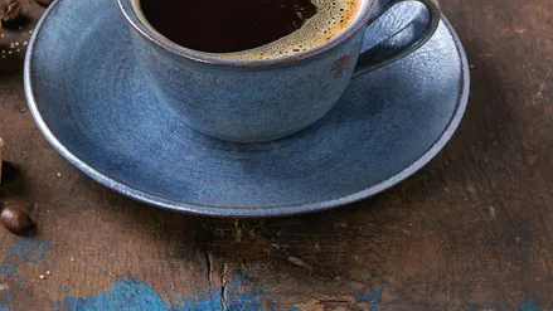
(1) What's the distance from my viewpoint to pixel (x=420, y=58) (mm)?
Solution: 607
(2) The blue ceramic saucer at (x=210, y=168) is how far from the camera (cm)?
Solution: 58
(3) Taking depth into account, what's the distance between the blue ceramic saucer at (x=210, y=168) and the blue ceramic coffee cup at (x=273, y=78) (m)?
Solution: 0.04
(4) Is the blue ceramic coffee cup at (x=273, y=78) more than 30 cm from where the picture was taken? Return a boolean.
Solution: true
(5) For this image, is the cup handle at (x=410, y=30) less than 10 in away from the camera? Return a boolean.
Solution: false
